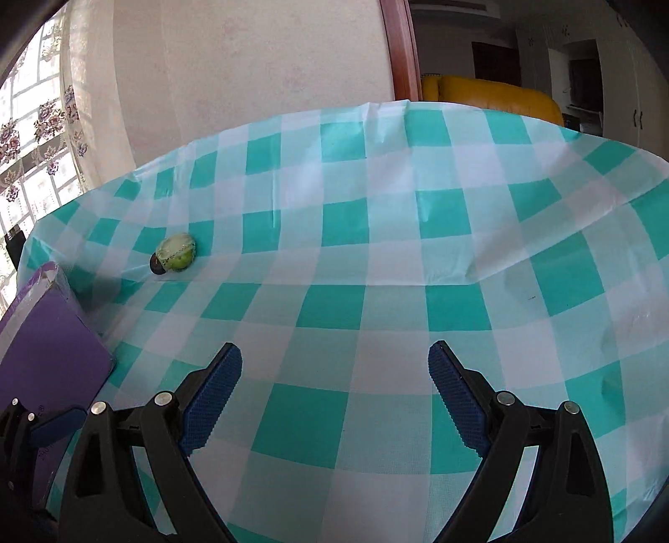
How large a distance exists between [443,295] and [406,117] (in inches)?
8.77

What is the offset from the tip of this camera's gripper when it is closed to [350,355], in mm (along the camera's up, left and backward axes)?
(-23, -10, -60)

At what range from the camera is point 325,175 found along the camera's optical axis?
0.307 m

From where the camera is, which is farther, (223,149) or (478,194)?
(223,149)

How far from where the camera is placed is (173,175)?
0.366 metres

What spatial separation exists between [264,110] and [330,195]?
561 millimetres

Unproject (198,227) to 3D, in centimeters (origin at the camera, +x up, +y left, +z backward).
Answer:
(7.7, 21.4, -35.4)

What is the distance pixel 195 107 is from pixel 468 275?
968mm

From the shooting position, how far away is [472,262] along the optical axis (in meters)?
0.234

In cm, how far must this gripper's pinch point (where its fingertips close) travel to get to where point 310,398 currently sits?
6.2

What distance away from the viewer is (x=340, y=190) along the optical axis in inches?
11.88

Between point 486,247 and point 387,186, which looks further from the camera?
point 387,186

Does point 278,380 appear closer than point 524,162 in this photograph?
Yes

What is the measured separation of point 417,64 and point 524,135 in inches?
16.48

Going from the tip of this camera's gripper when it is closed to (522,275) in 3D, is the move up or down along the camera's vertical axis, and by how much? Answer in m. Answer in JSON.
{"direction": "up", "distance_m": 0.038}

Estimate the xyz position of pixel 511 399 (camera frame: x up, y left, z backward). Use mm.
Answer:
(-41, -59, -64)

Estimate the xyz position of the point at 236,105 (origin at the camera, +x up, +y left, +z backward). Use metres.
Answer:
(0.544, 0.318, -0.640)

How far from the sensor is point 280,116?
12.27 inches

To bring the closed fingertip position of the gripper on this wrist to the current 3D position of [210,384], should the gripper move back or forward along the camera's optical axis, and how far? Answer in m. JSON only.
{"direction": "back", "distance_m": 0.050}

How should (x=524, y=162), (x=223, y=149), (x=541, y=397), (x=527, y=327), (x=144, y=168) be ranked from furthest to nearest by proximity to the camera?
1. (x=144, y=168)
2. (x=223, y=149)
3. (x=524, y=162)
4. (x=527, y=327)
5. (x=541, y=397)

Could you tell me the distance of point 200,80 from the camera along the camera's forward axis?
589 mm

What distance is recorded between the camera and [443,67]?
2357 mm

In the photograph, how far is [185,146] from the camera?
1.179ft

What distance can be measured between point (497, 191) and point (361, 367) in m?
0.234

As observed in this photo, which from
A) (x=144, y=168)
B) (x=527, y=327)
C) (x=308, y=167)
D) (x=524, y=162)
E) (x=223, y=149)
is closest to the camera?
(x=527, y=327)

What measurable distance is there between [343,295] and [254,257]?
141 mm

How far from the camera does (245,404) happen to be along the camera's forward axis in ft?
0.539
